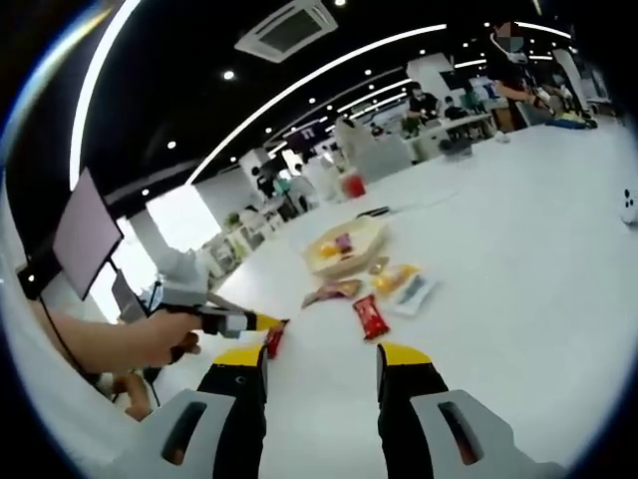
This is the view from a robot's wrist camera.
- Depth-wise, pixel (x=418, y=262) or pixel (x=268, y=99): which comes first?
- pixel (x=418, y=262)
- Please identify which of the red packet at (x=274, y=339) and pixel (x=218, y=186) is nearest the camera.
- the red packet at (x=274, y=339)
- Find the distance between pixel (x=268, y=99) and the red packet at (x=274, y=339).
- roughly 4.45 m
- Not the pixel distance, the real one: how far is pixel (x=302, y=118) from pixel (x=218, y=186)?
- roughly 2.89 m
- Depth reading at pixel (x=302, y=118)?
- roughly 4.80 m
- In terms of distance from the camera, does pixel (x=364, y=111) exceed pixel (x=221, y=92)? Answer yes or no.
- yes
